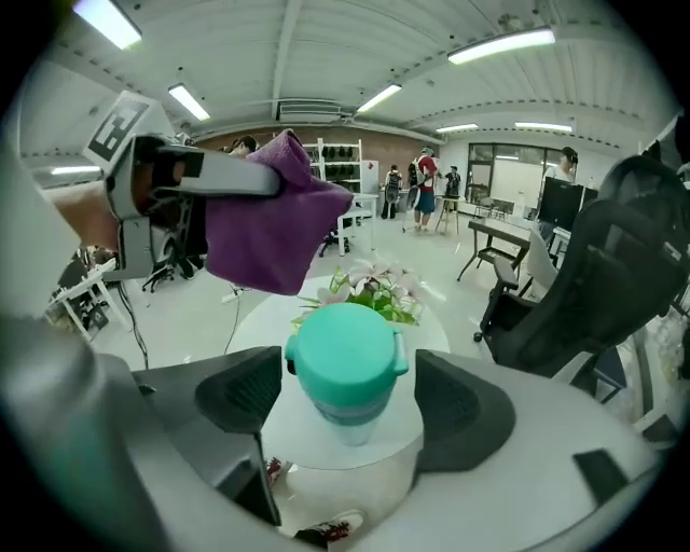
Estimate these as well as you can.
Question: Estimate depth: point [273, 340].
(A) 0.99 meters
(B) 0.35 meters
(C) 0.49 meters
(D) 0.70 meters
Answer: (B)

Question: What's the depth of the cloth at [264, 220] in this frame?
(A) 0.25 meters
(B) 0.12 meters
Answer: (B)

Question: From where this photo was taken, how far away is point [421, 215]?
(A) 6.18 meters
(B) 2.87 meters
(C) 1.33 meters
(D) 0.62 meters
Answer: (B)

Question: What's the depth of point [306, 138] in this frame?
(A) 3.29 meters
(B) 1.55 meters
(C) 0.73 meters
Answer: (A)

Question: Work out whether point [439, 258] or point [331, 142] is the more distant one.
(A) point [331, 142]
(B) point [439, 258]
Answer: (A)

